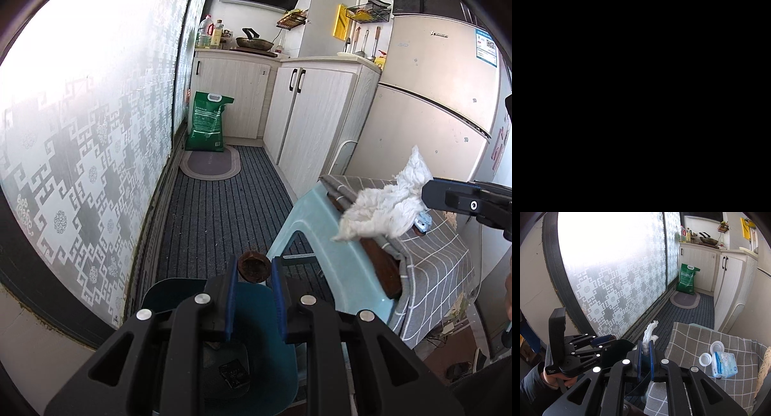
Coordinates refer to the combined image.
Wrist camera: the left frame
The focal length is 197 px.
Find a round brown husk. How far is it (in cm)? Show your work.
Position in the image: (253, 270)
Opposite edges: (254, 251), (254, 283)
Span in pixels = 283 - 251 = 32 px
True span ≈ 2.0 cm
Depth = focal length · true span / span in pixels = 197 · 2.0 / 32 = 12.3 cm
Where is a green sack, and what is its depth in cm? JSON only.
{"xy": [208, 121], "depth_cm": 119.3}
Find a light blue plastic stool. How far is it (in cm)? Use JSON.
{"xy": [336, 265], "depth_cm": 22.4}
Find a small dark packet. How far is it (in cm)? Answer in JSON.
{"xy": [233, 372], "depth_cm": 35.7}
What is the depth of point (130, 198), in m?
0.418
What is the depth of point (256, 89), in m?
1.193
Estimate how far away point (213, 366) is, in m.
0.376
